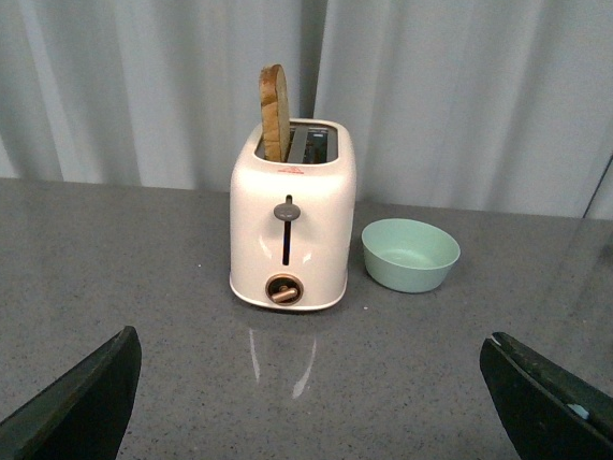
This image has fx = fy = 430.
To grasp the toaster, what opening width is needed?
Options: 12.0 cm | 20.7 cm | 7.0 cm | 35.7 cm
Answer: 12.0 cm
